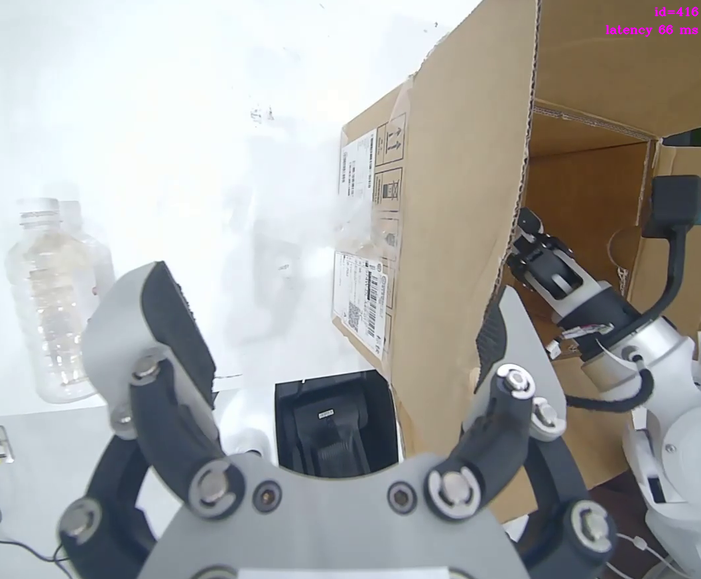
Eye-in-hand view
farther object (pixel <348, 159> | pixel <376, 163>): pixel <348, 159>
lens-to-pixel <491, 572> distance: 2.0 inches
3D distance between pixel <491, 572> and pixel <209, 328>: 14.0 inches
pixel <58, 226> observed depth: 11.0 inches
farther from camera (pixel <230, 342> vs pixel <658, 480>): pixel <230, 342>
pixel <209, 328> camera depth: 14.0 inches
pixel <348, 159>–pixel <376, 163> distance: 3.2 inches
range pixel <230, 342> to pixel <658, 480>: 16.0 inches
